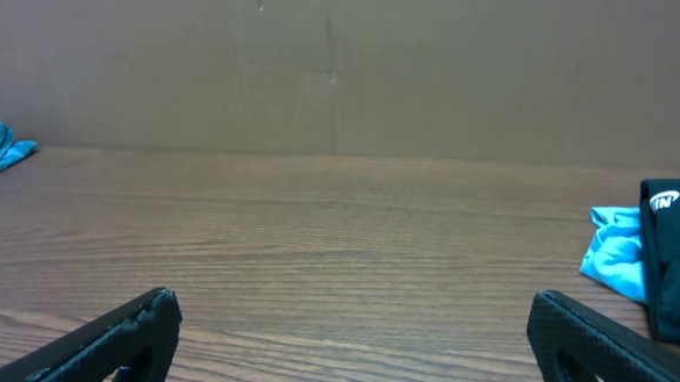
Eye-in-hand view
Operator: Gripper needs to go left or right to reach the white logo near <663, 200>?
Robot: Confirmed: right.
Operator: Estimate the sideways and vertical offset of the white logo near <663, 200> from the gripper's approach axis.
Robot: Move the gripper 29.0 cm right and 9.9 cm down.
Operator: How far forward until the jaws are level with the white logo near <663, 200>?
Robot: Around 23.9 cm forward.
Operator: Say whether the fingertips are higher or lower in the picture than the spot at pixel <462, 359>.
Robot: In the picture, the fingertips appear higher than the spot at pixel <462, 359>.
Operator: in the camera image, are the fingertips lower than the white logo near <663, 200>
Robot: Yes.
